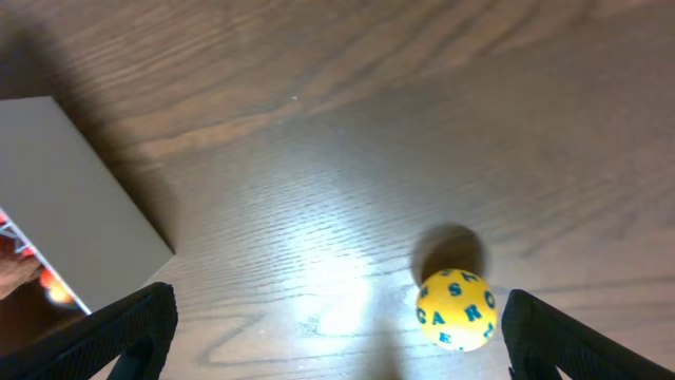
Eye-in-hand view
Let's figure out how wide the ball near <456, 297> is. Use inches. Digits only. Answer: 2.4
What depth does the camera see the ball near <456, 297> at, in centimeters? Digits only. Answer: 27.1
